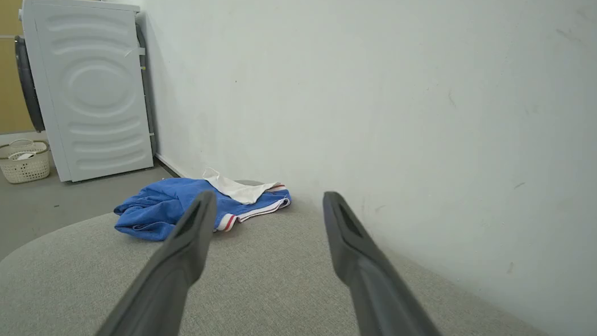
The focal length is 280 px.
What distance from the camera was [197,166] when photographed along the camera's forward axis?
1.289 m

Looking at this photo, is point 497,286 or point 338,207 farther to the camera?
point 497,286

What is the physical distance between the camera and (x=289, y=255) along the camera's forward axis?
1.299ft

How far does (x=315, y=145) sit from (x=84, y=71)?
4.278 ft

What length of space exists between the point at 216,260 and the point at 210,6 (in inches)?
34.81

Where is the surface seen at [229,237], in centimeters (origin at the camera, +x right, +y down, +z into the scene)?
(-10.4, 10.5, 41.9)

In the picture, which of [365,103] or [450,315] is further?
[365,103]

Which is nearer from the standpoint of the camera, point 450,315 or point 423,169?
point 450,315

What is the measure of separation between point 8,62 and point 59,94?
41.53 inches

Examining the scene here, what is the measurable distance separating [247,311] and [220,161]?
0.863m

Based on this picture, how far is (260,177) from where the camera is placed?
0.909 m

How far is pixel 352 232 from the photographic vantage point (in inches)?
3.76

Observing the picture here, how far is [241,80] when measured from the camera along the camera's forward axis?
0.876 m

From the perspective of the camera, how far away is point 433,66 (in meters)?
0.465

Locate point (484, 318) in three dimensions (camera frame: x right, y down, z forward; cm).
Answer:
(21.2, 17.3, 34.1)

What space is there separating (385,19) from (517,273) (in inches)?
17.93

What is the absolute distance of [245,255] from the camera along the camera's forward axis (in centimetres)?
38.4

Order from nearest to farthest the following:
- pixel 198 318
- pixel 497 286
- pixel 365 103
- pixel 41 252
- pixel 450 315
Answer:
1. pixel 198 318
2. pixel 450 315
3. pixel 41 252
4. pixel 497 286
5. pixel 365 103

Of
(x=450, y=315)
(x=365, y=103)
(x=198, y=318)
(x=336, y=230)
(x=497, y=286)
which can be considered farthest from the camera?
(x=365, y=103)

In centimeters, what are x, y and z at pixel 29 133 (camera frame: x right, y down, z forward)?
(-200.0, -25.7, 186.6)

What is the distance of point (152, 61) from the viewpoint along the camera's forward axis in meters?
1.481

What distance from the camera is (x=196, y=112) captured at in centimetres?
117.7

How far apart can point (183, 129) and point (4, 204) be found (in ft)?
3.016
